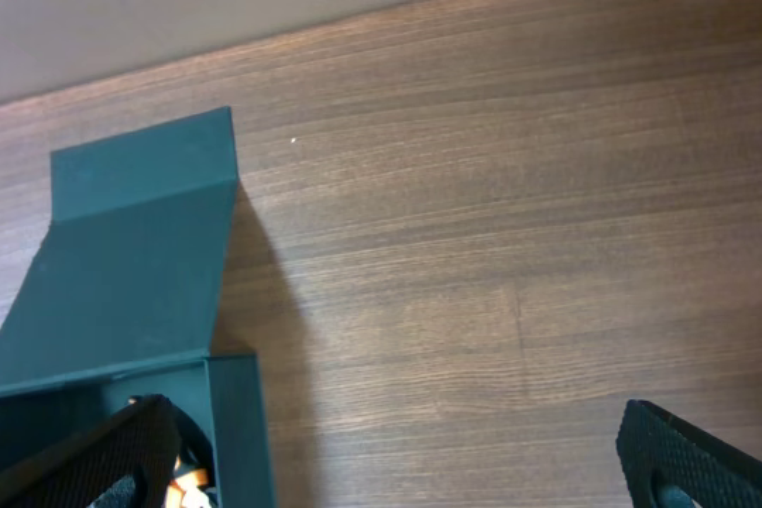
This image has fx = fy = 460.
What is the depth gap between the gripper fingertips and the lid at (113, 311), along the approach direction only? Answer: 243 millimeters
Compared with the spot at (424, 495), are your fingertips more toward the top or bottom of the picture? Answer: Top
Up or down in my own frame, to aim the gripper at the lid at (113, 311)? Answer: Down
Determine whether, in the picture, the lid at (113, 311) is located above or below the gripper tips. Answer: Above
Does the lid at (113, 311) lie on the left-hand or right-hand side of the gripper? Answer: Left
